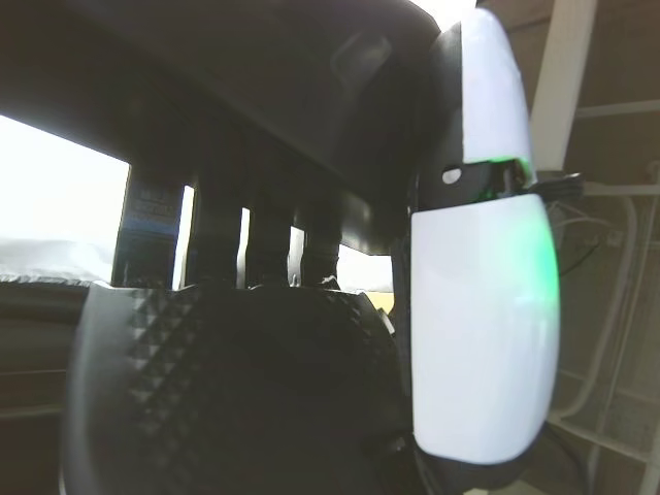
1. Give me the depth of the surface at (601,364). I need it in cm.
166.6 centimetres.
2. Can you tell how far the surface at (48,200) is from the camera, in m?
0.311 metres.
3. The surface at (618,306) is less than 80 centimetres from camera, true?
Nope.
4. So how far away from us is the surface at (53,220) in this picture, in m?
0.319 metres.
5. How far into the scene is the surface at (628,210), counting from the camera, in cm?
171.0 centimetres.
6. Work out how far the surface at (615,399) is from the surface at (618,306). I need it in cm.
45.7 centimetres.
